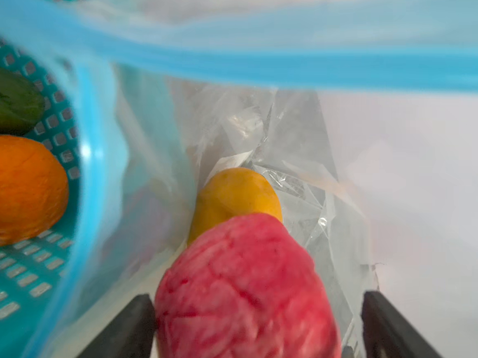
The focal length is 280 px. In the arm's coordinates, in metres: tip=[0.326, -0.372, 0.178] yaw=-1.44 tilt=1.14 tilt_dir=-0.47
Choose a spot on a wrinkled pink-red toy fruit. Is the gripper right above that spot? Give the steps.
Wrinkled pink-red toy fruit: at (245, 315)
Where the gripper would land: (250, 312)
Offset right in the picture ≈ -0.014 m
Offset up in the picture ≈ 0.001 m
Picture right, in the arm's axes = (cos(yaw), sin(yaw)) = (cos(-1.44), sin(-1.44)) = (0.130, -0.991)
Picture up, in the arm's axes = (-sin(yaw), cos(yaw)) = (0.991, 0.130)
Move = offset right × picture right + offset up × picture up = -0.014 × (0.130, -0.991) + 0.001 × (0.991, 0.130) = (-0.001, 0.014) m
Goal = tip + move = (0.326, -0.372) + (-0.001, 0.014) = (0.325, -0.358) m
Length of the move = √((-0.001)² + 0.014²) = 0.014 m
Lined up (within 0.02 m)? 0.014 < 0.02, so yes
